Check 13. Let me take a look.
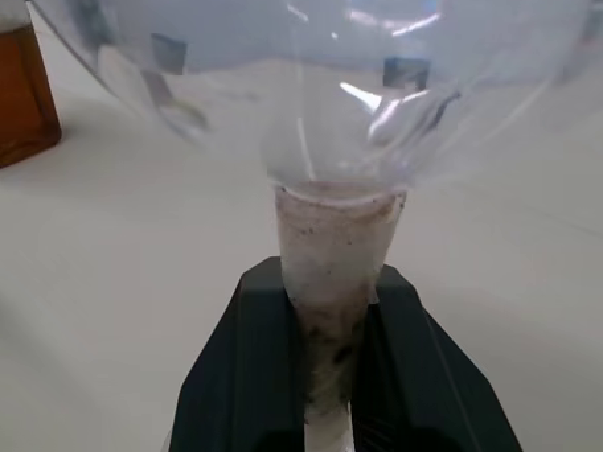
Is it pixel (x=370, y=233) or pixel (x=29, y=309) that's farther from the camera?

Pixel (x=29, y=309)

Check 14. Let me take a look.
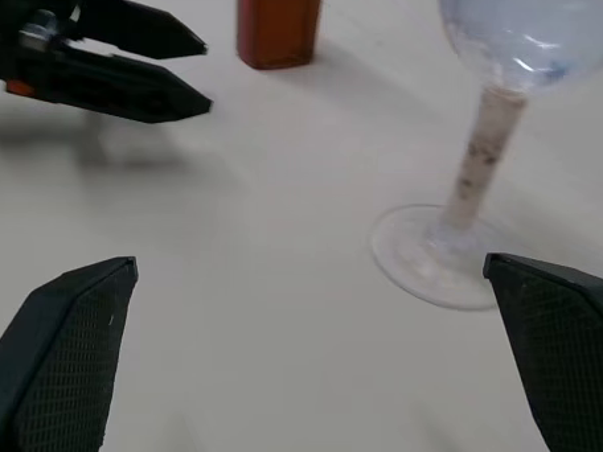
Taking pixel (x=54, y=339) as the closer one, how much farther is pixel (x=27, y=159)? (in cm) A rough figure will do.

Approximately 20 centimeters

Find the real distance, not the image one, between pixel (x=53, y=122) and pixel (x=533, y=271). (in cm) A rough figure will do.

Approximately 29 centimeters

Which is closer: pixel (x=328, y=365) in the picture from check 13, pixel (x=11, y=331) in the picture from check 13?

Pixel (x=328, y=365) in the picture from check 13

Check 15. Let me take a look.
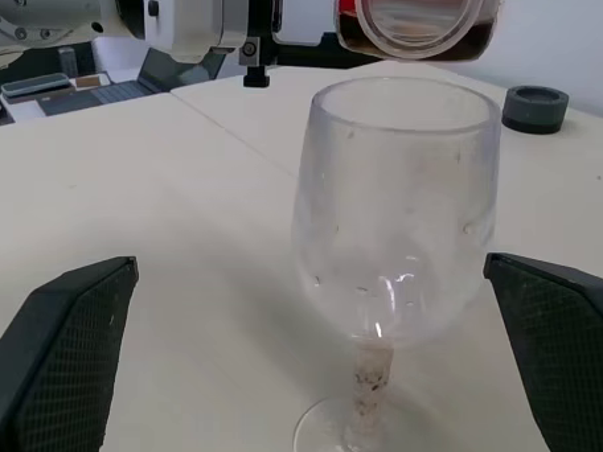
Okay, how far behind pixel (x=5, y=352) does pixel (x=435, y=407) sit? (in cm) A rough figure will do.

Approximately 22 centimeters

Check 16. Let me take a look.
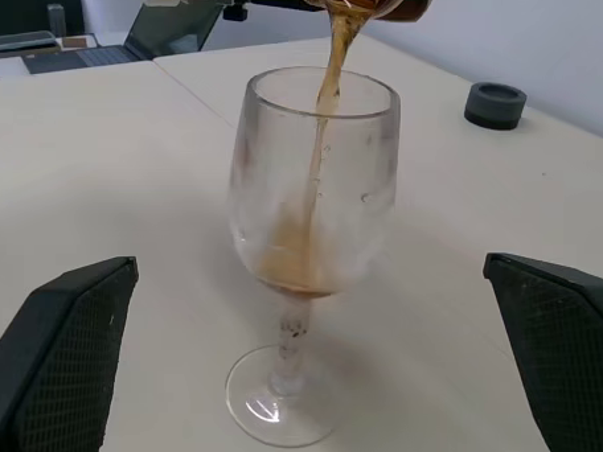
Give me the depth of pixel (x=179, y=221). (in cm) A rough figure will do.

Approximately 41 centimeters

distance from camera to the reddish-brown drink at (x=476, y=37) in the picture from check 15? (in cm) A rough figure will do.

Approximately 18 centimeters

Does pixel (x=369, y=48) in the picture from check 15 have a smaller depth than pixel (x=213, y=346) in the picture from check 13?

Nope

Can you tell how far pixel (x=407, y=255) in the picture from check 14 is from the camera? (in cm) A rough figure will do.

Approximately 24 centimeters

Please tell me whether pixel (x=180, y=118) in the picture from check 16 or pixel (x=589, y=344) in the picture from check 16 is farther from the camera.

Pixel (x=180, y=118) in the picture from check 16

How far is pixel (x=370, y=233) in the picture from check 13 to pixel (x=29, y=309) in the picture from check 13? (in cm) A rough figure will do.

Approximately 15 centimeters

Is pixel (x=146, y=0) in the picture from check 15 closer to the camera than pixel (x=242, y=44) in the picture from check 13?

Nope

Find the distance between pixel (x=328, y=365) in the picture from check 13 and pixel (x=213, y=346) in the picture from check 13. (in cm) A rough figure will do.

Approximately 2 centimeters

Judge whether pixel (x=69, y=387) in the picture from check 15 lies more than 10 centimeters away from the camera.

Nope

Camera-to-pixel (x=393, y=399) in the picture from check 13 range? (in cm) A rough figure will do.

Approximately 6 centimeters

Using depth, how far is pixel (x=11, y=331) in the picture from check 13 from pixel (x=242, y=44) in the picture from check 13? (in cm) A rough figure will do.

Approximately 14 centimeters

